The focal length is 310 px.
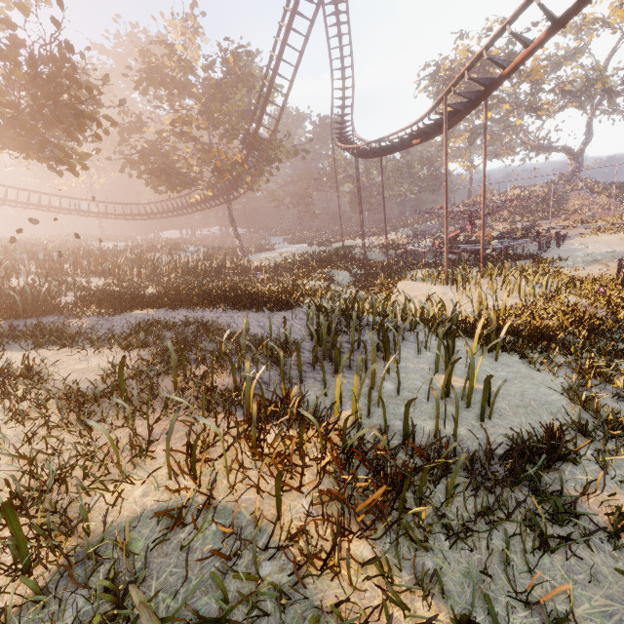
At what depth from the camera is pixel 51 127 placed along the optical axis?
12055 millimetres

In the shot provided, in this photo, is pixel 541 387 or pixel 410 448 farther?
pixel 541 387

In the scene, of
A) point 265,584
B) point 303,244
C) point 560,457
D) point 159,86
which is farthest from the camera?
point 303,244

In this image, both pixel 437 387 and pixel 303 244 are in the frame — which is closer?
pixel 437 387

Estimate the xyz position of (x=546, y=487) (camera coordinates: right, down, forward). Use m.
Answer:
(2.48, 1.86, 3.30)

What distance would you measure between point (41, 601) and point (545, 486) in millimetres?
4622

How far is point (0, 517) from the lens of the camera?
9.78 feet

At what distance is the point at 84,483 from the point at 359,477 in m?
3.16

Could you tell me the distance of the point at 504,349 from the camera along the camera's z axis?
722cm

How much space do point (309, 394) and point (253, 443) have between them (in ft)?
5.79

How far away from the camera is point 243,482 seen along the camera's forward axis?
358 cm

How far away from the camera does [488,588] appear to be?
2496 mm

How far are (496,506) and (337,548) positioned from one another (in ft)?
6.32

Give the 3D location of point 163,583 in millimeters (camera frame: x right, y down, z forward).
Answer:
(-1208, 2206, 2535)

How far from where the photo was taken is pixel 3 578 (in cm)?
257

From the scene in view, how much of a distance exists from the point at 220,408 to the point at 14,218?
8690 cm

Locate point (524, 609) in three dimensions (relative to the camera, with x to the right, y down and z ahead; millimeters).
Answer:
(1604, 2252, 2359)

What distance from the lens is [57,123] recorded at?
11883mm

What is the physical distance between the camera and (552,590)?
2496 millimetres

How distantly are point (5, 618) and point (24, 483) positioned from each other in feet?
6.08

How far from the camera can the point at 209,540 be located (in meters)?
2.89

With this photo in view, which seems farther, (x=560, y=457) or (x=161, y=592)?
(x=560, y=457)

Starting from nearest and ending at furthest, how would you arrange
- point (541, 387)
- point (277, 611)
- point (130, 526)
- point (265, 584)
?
1. point (277, 611)
2. point (265, 584)
3. point (130, 526)
4. point (541, 387)
